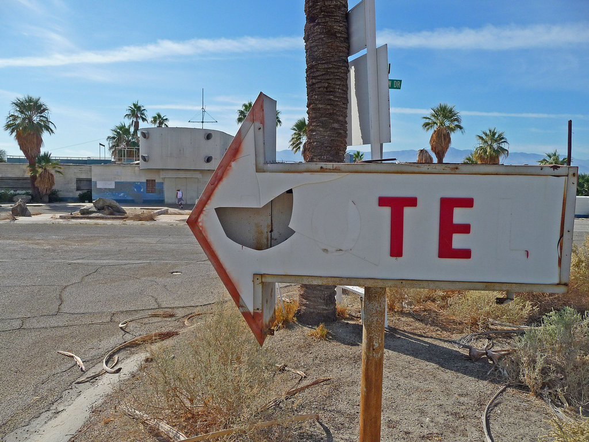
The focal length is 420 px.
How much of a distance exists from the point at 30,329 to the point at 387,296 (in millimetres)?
5265

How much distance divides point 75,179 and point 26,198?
4505 mm

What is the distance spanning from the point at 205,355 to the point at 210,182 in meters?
2.00

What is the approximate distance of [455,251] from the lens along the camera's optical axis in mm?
1895

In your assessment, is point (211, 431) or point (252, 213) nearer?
point (252, 213)

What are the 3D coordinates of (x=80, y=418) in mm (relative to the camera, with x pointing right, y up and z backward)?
(-1907, -1759, -3770)

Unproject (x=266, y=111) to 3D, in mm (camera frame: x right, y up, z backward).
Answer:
(-135, 529, -2043)

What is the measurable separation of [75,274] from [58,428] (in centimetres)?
659

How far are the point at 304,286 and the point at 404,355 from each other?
1.67 m

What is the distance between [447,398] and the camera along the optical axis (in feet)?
12.5

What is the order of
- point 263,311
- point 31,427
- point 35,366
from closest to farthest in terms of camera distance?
point 263,311
point 31,427
point 35,366

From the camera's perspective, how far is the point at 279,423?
10.4 feet

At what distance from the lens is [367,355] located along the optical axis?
216 centimetres

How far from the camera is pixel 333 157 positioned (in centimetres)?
566

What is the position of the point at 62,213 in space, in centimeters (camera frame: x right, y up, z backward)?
(-1424, 44, -2598)

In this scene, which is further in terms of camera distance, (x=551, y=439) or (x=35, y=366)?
(x=35, y=366)

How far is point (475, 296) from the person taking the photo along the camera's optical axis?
5824 mm

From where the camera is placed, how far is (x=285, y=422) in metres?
3.02

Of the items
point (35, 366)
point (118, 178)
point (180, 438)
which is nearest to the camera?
point (180, 438)

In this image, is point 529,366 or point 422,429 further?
point 529,366

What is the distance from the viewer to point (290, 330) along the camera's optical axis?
559 centimetres

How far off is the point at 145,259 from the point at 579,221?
80.0 ft

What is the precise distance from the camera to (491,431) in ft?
10.8
